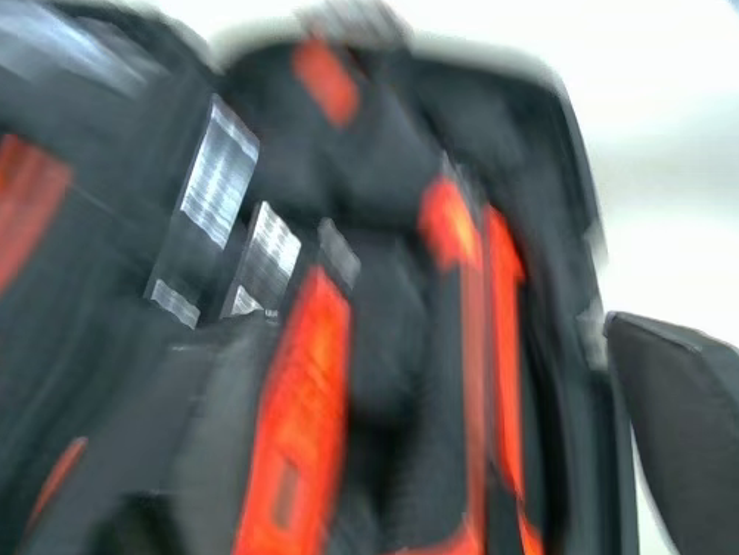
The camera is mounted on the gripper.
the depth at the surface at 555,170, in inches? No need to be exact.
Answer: The camera is 8in from the surface at 555,170.
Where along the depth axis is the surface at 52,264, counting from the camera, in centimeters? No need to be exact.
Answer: It's roughly 16cm from the lens.
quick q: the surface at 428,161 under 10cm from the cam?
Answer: no
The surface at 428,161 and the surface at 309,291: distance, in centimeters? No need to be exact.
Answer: ~7cm
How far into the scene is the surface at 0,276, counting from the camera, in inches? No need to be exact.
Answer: Approximately 6in.
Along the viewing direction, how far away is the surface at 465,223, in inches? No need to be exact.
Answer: The depth is 7in.
